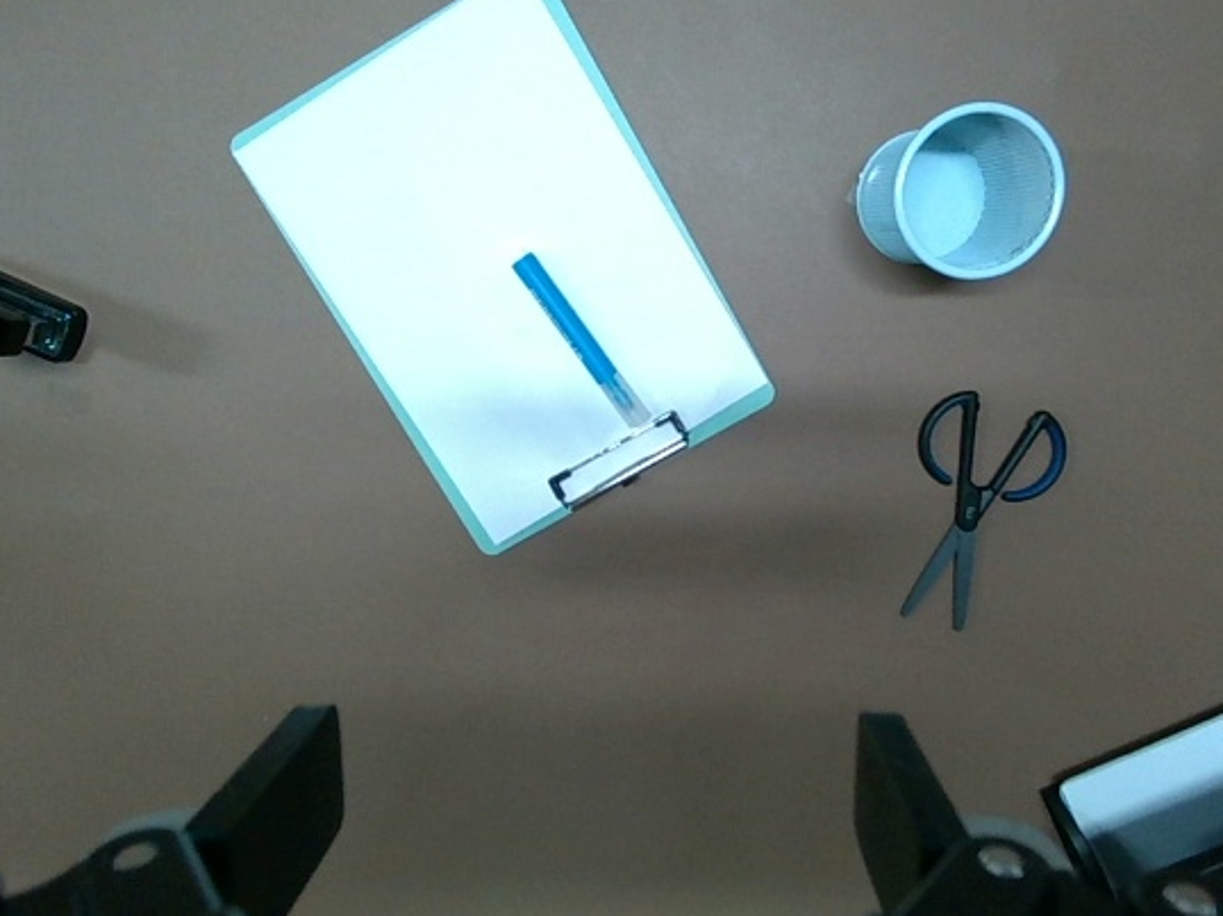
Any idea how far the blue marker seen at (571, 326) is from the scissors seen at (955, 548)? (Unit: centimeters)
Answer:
29.5
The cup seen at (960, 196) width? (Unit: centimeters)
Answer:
10.9
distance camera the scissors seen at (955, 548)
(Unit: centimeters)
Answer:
59.0
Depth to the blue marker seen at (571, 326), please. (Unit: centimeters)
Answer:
55.1
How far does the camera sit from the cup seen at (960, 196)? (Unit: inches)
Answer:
21.4
